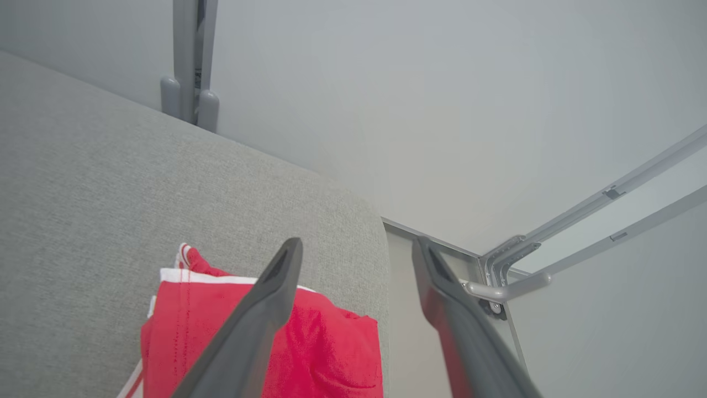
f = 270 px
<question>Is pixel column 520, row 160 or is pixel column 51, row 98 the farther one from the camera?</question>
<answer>pixel column 520, row 160</answer>
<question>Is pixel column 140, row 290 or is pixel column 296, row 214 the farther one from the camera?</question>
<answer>pixel column 296, row 214</answer>
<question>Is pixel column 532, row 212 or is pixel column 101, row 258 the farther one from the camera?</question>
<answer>pixel column 532, row 212</answer>
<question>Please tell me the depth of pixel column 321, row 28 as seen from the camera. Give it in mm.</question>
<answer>468</answer>
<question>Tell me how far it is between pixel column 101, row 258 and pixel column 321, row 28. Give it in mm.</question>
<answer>467</answer>
